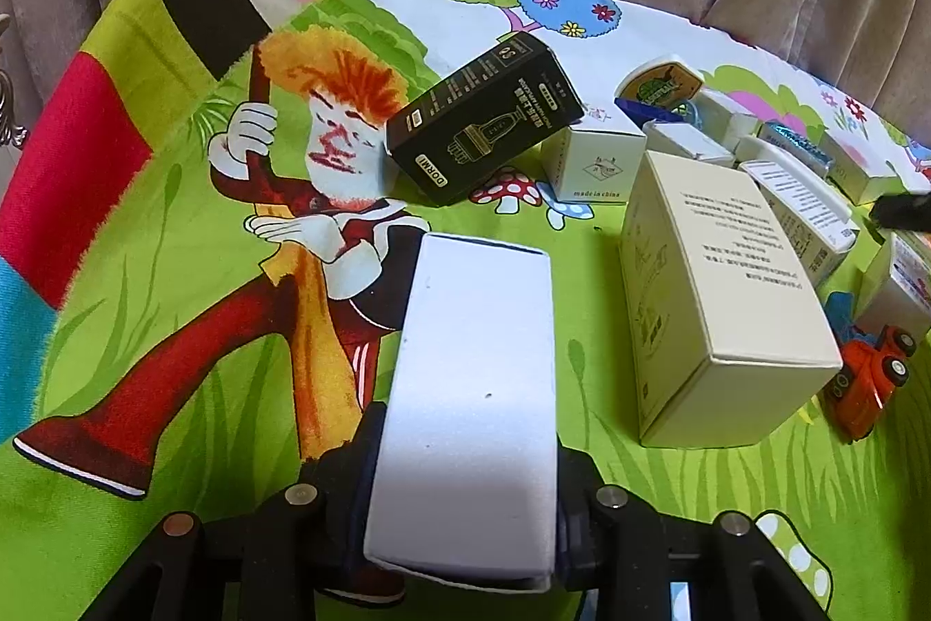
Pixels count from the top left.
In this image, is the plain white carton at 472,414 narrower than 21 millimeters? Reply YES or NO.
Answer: NO
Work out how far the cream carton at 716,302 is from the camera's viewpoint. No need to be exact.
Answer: 94 millimeters
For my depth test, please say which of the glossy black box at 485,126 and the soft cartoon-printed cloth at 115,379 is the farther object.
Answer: the glossy black box
